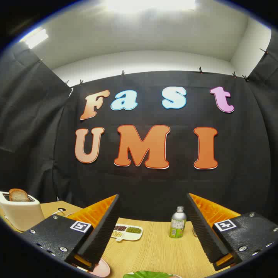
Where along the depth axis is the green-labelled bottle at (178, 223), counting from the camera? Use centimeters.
35.3 centimeters
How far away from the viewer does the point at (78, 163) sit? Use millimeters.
946 millimeters
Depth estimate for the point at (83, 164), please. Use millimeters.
925 millimeters
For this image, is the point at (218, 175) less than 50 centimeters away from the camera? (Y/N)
N
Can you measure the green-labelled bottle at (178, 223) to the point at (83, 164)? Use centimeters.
82.5 centimeters
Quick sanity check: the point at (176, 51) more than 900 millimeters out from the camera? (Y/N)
Y
